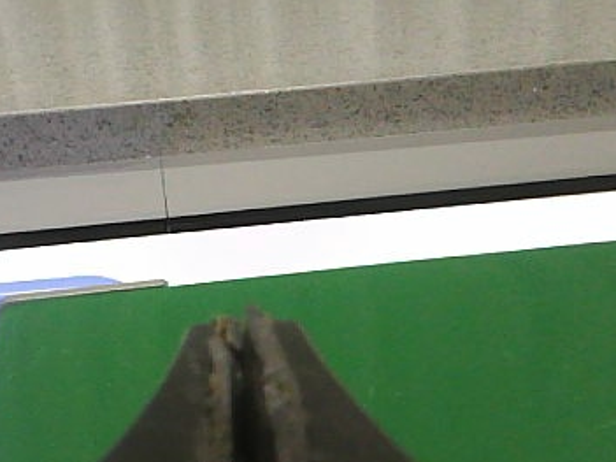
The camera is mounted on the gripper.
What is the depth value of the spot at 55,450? roughly 28.9 cm
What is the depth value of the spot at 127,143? roughly 54.4 cm
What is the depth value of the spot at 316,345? roughly 33.1 cm
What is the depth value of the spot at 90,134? roughly 53.6 cm
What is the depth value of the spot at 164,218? roughly 58.0 cm
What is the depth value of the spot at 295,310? roughly 35.2 cm
